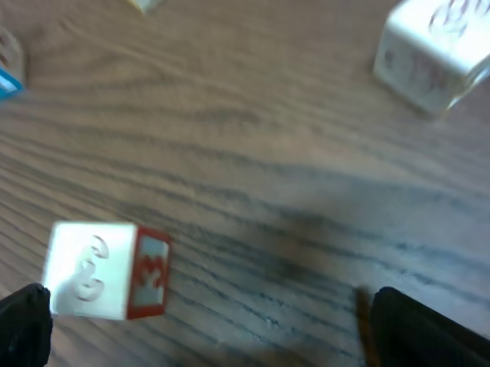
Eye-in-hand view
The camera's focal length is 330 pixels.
The distance from the camera to the pale printed cube at (449,37) is 9.7 cm.
The distance separating the pale printed cube at (449,37) and the numbered cube at (104,279) is roughly 12.6 cm.
The estimate for the length of the numbered cube at (104,279) is 4.1 cm.
